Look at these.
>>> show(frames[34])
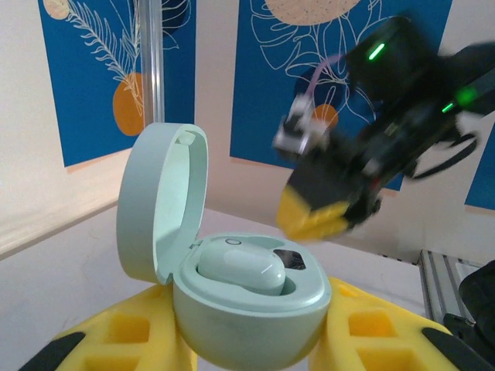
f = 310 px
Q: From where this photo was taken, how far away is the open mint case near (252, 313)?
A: approx. 6.6 cm
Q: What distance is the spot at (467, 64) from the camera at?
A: approx. 26.3 cm
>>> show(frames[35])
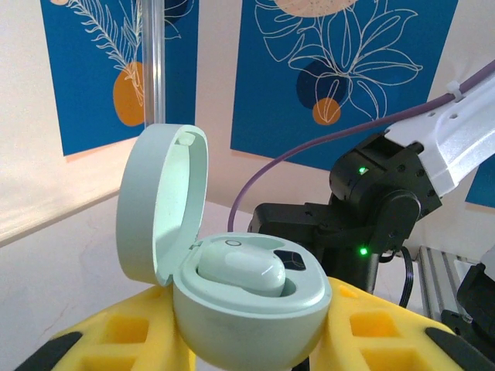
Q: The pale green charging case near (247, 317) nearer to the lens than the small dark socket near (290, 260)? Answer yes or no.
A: yes
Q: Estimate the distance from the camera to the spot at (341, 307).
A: approx. 6.9 cm
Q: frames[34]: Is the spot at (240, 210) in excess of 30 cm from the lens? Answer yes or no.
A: yes
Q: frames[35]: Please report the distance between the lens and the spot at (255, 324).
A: approx. 5.9 cm
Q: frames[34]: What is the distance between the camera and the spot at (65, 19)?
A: approx. 58.0 cm
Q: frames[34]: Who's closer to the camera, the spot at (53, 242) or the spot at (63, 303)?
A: the spot at (63, 303)
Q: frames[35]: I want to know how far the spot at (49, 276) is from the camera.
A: approx. 48.5 cm
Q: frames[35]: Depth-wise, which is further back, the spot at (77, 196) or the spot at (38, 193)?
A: the spot at (77, 196)
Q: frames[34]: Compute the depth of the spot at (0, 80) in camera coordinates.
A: approx. 50.4 cm
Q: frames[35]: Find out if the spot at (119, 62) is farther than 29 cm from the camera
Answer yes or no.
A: yes
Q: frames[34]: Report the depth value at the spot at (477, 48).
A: approx. 27.4 cm
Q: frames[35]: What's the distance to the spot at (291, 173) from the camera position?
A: approx. 75.6 cm
